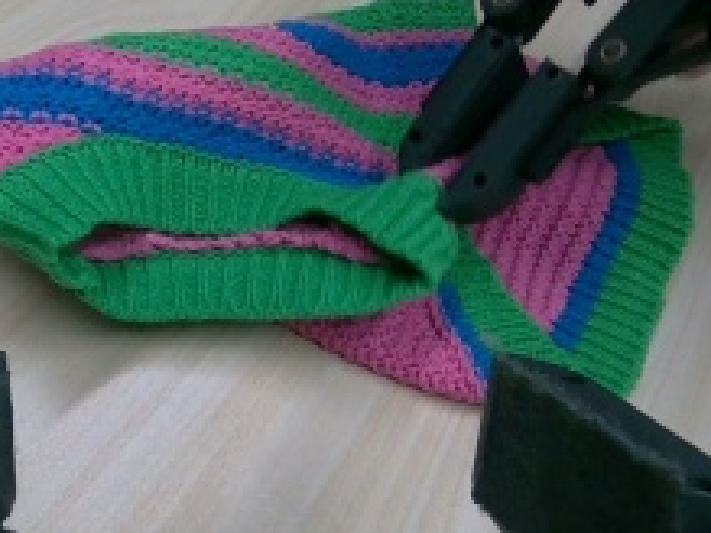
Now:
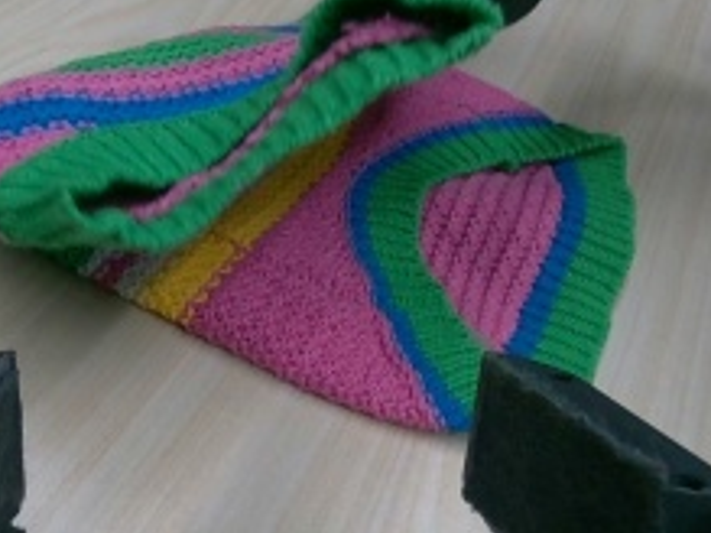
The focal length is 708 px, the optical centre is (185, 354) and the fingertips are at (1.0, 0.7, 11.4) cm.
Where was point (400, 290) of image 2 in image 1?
[448, 265]
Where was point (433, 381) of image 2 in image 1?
[482, 355]
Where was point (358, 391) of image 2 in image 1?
[406, 363]
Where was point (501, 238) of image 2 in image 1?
[552, 215]
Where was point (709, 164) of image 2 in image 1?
out of view
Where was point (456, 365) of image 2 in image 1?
[505, 339]
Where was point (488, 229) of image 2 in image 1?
[538, 205]
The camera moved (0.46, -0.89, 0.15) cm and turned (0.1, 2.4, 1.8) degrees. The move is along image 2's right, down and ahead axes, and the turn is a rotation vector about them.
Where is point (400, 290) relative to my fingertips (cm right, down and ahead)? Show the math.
Match in image 1: (448, 265)
Lens distortion: small
With the camera's turn undone = (448, 265) rotated by (-0.1, -2.4, -1.8) degrees = (412, 260)
Parallax in y = 260 − 290 = -30 px
Pixels from centre = 260 − 354 = -94 px
Depth = (focal length × move down − pixels from centre × move ahead) ÷ parallax = (708 × (-0.89) − (-94) × 0.15) ÷ (-30) = (-630.12 − (-14.1)) ÷ (-30) = -616.02 ÷ (-30) = 20.5 cm
Right of the camera = (x − centre x) × depth ÷ focal length = (400 − 185) × 20.5 ÷ 708 = 6.2 cm
Down from the camera = (y − centre y) × depth ÷ focal length = (290 − 354) × 20.5 ÷ 708 = -1.9 cm
Offset = (right, down, depth) − fingertips = (6.2, -1.9, 20.5) − (1.0, 0.7, 11.4) = (5.2, -2.6, 9.1) cm
Would closing now pinch that exact spot? no
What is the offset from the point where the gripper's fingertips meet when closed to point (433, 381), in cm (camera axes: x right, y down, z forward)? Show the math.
Match in image 1: (482, 355)
Lens distortion: small
With the camera's turn undone = (482, 355) rotated by (-0.1, -2.4, -1.8) degrees = (448, 347)
Parallax in y = 347 − 381 = -34 px
Pixels from centre = 347 − 354 = -7 px
Depth = (focal length × move down − pixels from centre × move ahead) ÷ parallax = (708 × (-0.89) − (-7) × 0.15) ÷ (-34) = (-630.12 − (-1.05)) ÷ (-34) = -629.07 ÷ (-34) = 18.5 cm
Right of the camera = (x − centre x) × depth ÷ focal length = (433 − 185) × 18.5 ÷ 708 = 6.5 cm
Down from the camera = (y − centre y) × depth ÷ focal length = (381 − 354) × 18.5 ÷ 708 = 0.7 cm
Offset = (right, down, depth) − fingertips = (6.5, 0.7, 18.5) − (1.0, 0.7, 11.4) = (5.5, 0.0, 7.1) cm
Would closing now pinch that exact spot? no
